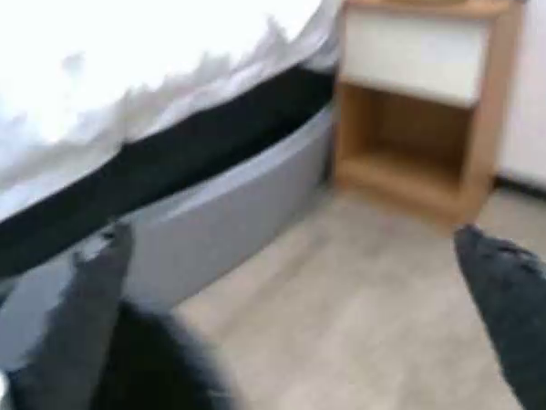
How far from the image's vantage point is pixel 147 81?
78.2cm

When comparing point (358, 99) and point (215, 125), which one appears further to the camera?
point (358, 99)

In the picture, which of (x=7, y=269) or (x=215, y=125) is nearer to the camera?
(x=7, y=269)

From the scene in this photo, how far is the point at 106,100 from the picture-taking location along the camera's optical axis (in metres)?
0.721

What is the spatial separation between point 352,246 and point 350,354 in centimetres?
33.3

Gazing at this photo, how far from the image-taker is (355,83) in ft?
4.388

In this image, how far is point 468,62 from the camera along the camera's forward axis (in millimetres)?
1071

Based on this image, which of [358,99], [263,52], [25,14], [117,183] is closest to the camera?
[25,14]

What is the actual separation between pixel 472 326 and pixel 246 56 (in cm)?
64.9

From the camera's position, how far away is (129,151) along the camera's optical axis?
2.724 feet

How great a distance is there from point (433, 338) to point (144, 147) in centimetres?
64.6

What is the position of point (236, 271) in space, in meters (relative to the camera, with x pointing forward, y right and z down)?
(1.073, -0.089, 0.123)

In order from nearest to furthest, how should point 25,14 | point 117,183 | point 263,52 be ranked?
point 25,14 < point 117,183 < point 263,52

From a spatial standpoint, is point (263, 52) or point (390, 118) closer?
point (263, 52)

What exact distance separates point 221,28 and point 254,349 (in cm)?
48.8

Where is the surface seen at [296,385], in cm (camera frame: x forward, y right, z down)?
(80.3, 4.4, 25.0)

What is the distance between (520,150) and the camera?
4.394 feet

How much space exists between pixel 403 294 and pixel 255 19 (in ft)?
1.856

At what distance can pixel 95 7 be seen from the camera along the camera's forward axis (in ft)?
2.262

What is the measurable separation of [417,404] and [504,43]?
0.750 meters

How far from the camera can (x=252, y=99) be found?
3.514 feet

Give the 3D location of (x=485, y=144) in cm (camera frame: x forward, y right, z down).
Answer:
(119.9, 56.4, -11.8)

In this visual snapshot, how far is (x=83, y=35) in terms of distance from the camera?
26.57 inches
